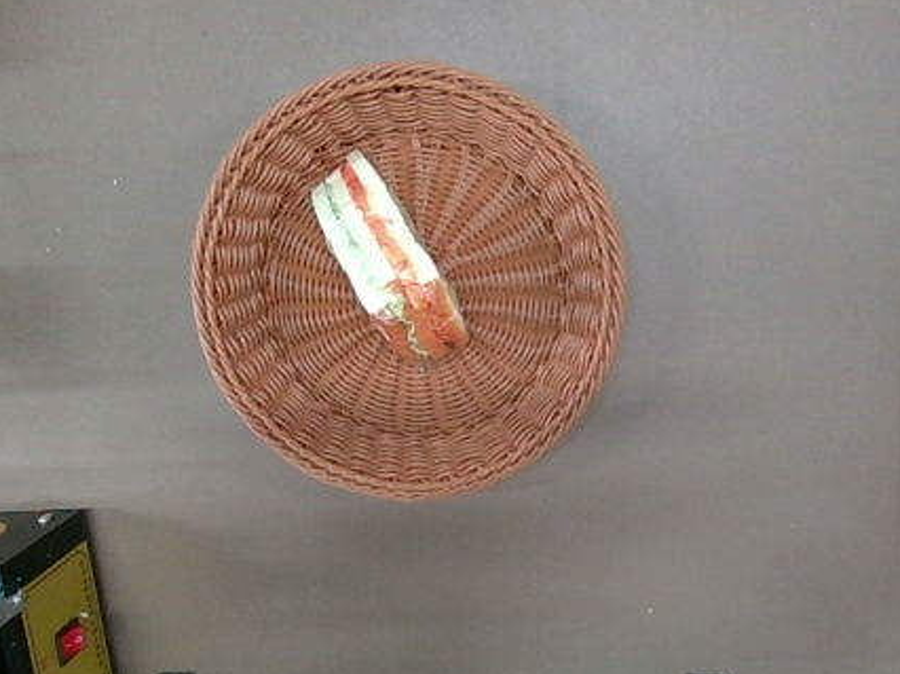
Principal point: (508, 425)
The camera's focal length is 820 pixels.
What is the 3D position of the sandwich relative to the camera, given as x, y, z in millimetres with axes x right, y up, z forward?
(-72, 103, 496)
